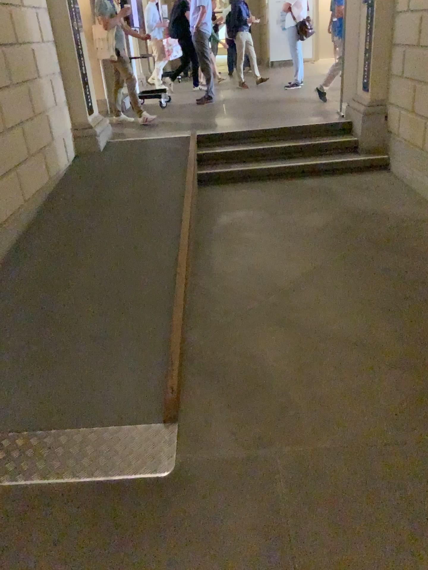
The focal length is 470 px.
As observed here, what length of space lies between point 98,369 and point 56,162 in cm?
281

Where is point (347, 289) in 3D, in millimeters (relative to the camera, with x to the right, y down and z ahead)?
(834, 66, 2934)

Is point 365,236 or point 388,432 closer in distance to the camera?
point 388,432

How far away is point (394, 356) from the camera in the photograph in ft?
7.59

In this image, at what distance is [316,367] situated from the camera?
2.29 meters

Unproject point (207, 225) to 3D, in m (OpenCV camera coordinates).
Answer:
(-0.05, -0.47, 4.11)

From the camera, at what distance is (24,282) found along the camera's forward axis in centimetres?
308

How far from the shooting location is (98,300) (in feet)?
9.30

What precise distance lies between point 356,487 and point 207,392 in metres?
0.78

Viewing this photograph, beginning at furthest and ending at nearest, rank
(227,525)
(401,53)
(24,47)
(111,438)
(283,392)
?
(401,53) → (24,47) → (283,392) → (111,438) → (227,525)

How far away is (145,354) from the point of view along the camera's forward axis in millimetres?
2393

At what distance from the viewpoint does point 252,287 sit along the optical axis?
10.0 feet

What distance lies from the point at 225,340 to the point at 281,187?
2810 millimetres

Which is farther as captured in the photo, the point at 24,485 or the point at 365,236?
the point at 365,236

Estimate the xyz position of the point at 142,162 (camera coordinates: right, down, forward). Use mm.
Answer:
(-729, -1206, 4914)

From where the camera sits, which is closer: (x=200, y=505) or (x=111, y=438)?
(x=200, y=505)

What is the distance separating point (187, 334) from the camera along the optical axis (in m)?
2.63

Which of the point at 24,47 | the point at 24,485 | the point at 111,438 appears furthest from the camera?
the point at 24,47

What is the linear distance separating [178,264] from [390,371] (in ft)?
4.83

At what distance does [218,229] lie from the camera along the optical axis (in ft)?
13.1

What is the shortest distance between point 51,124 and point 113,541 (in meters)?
3.85

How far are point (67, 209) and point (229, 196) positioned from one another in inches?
64.2

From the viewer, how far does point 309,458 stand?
1803mm
